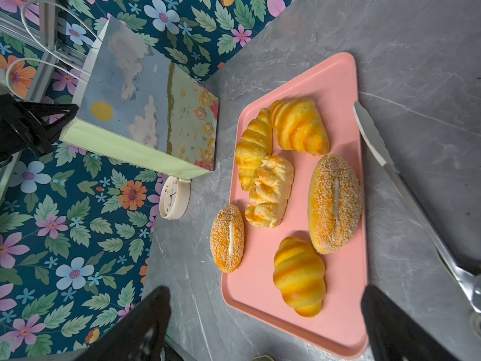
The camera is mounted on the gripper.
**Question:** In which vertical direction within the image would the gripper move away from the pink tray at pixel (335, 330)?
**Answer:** up

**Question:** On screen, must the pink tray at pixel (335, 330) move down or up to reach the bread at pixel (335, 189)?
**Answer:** up

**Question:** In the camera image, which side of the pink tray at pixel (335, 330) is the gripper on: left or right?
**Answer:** left

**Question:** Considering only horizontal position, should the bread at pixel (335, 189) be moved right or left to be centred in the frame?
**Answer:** left

